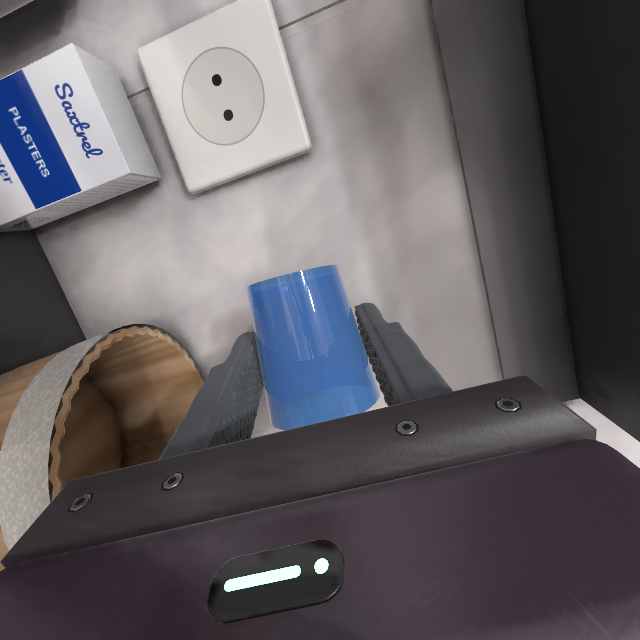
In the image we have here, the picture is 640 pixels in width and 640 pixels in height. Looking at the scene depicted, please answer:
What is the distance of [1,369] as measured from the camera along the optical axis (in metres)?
0.192

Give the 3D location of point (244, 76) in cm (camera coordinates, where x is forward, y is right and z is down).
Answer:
(18.5, -4.3, -13.9)

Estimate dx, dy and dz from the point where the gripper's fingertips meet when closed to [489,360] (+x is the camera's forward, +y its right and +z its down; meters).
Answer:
(0.034, 0.121, 0.018)

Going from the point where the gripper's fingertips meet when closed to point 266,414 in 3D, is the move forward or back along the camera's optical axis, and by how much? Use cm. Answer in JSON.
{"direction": "forward", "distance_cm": 6.5}

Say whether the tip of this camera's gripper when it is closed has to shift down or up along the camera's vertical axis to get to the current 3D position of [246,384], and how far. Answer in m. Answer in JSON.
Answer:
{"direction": "down", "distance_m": 0.019}

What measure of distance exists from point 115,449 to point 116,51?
26.9 centimetres

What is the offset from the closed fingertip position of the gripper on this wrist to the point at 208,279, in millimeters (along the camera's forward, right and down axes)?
(42, -73, -38)

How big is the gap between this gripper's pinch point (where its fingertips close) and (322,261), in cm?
5.8

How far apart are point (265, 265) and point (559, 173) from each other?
0.178m

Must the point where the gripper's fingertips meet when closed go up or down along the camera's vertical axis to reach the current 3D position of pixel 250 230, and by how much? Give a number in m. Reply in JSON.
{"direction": "up", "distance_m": 0.070}

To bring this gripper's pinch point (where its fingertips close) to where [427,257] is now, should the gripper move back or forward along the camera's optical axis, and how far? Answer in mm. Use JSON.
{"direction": "forward", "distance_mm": 22}

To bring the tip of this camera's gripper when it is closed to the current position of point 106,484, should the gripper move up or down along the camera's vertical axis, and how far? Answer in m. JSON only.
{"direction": "down", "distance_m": 0.027}

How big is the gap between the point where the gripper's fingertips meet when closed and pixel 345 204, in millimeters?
88

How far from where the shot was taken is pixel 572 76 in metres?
0.148

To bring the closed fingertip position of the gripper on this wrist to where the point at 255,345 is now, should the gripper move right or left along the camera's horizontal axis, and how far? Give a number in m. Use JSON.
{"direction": "left", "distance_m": 0.029}

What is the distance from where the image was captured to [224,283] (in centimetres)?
22.7

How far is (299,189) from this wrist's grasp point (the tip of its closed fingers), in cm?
9.5

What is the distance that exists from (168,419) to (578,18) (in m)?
0.325

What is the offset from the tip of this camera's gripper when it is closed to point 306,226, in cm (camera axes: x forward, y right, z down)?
(2.5, -0.3, -7.1)

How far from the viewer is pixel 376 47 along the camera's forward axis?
182 millimetres
